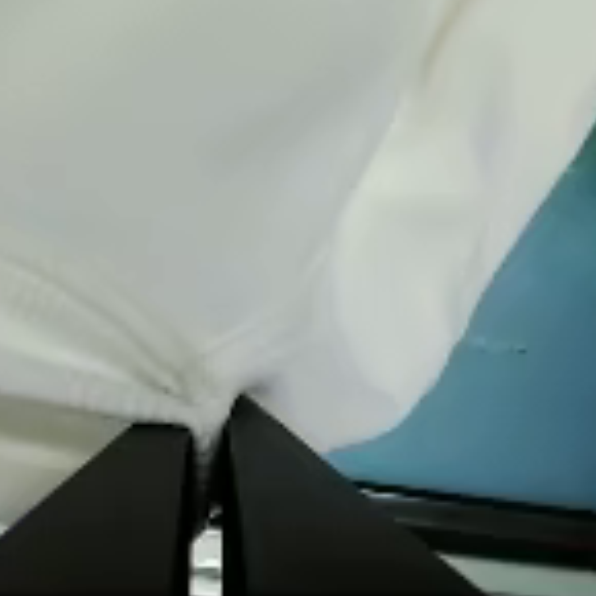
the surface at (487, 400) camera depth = 40.0 centimeters
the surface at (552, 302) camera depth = 39.8 centimeters
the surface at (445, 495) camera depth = 40.2 centimeters
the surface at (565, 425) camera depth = 40.8 centimeters
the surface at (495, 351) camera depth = 39.7 centimeters
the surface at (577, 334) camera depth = 40.2 centimeters
